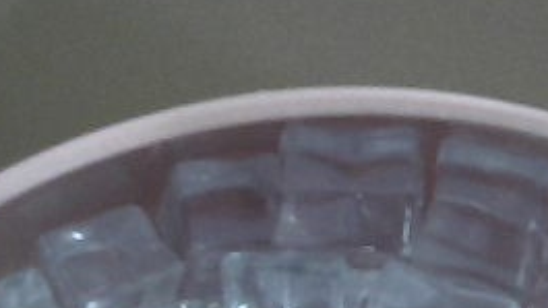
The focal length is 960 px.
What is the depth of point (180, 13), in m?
0.22
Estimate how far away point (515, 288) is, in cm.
16.9
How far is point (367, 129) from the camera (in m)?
0.17
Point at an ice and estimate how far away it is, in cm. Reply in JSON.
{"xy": [352, 178], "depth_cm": 16.8}
